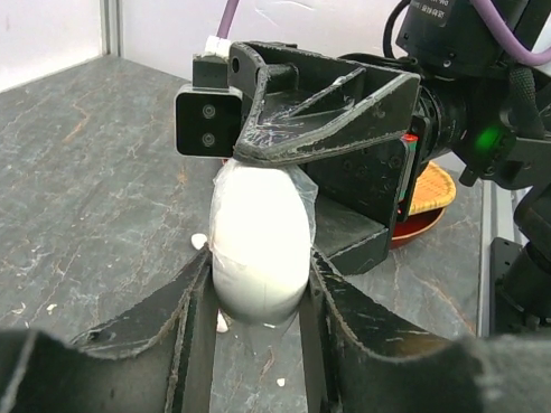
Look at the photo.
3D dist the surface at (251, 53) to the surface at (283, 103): 0.042 metres
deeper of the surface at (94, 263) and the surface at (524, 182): The surface at (94, 263)
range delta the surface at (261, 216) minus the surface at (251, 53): -0.094 metres
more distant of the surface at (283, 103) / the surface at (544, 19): The surface at (544, 19)
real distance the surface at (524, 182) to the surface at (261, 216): 0.231 metres
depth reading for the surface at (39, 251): 0.414 metres
